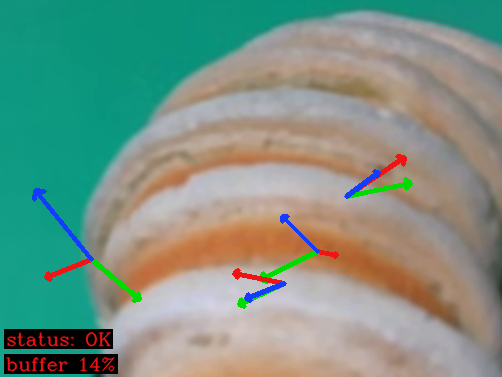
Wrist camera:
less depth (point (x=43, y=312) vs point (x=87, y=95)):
point (x=43, y=312)
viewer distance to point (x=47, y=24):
37.9 cm
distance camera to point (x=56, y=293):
29.9 cm
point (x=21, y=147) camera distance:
33.9 cm
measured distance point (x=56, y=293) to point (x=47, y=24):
12.3 cm
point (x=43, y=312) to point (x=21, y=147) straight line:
6.7 cm
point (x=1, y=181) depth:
33.1 cm
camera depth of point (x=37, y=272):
30.5 cm
